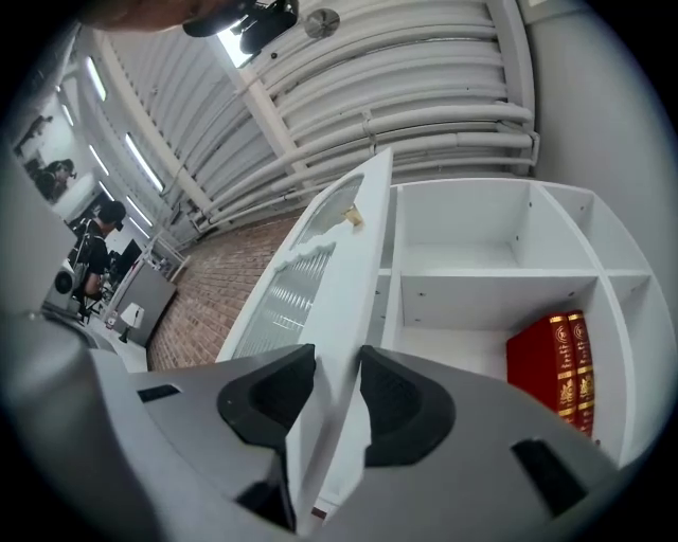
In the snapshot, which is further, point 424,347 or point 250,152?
point 250,152

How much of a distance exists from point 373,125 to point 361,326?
1.053m

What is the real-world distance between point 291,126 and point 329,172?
698 mm

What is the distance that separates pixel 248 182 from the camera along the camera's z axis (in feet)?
4.099

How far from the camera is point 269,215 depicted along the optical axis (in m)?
1.604

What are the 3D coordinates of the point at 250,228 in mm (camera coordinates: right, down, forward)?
(-999, -467, 1652)

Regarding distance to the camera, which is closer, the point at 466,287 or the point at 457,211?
the point at 466,287

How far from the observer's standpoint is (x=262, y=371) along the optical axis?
63 mm

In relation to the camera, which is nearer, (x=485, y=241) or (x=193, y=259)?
(x=485, y=241)

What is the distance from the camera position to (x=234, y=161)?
1521 millimetres

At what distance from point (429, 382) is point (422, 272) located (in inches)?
7.88

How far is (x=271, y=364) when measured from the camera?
70 mm

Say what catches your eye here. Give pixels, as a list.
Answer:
- person (101, 228)
- door (319, 276)

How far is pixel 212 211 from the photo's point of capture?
179.6 centimetres

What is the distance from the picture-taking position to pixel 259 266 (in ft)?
3.388

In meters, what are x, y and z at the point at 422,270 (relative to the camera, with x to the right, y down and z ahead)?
(0.129, 0.002, 0.231)

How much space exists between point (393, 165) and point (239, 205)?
1.567 m

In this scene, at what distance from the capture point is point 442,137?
64.0 cm
